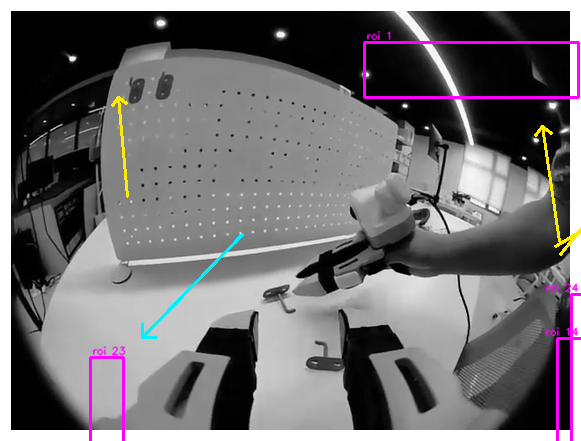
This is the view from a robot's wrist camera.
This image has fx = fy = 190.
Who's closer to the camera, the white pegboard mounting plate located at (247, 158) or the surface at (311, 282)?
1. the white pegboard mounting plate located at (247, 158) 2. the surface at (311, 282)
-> 2. the surface at (311, 282)
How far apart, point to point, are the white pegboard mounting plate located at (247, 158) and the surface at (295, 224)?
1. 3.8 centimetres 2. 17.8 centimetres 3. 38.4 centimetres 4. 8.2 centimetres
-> 2. 17.8 centimetres
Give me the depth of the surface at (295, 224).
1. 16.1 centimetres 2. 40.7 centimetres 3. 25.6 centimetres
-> 2. 40.7 centimetres
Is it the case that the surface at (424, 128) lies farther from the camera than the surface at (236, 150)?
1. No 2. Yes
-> 2. Yes
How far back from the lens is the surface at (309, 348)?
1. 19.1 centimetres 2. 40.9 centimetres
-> 1. 19.1 centimetres
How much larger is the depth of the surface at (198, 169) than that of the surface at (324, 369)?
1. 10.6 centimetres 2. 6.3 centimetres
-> 1. 10.6 centimetres
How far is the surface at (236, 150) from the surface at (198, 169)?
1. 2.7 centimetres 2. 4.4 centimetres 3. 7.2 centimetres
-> 3. 7.2 centimetres
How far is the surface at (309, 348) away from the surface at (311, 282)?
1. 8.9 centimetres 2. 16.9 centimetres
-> 1. 8.9 centimetres
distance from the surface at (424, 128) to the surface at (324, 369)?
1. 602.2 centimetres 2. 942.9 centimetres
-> 1. 602.2 centimetres
